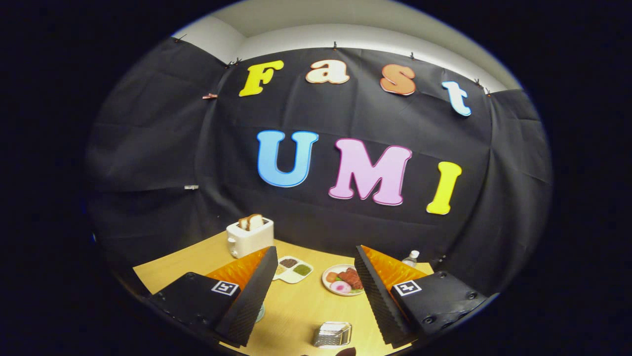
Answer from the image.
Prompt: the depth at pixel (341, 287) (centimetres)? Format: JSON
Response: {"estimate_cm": 46.9}

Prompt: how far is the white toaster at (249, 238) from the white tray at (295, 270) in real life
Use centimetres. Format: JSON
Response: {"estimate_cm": 23.4}

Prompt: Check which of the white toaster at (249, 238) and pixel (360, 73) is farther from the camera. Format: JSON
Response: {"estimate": "pixel (360, 73)"}

